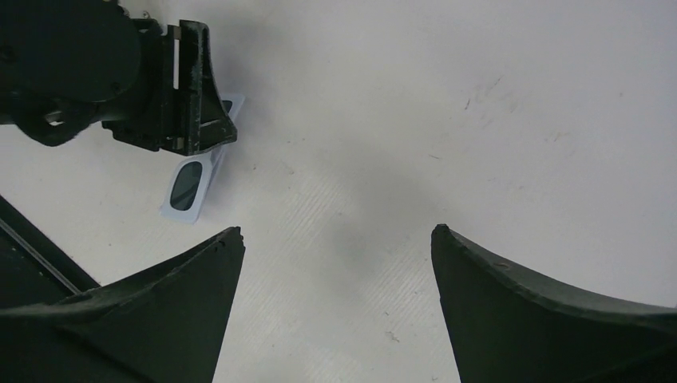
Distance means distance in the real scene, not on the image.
Distance, point (302, 225) to point (607, 58)?
=> roughly 14.4 in
the depth at point (165, 118)?
=> roughly 9.9 in
I need to know which is nearer the camera, point (367, 159) or point (29, 74).
=> point (29, 74)
Distance of point (607, 58) from the lens?
=> roughly 14.1 in
distance camera point (448, 88)
=> roughly 14.6 in
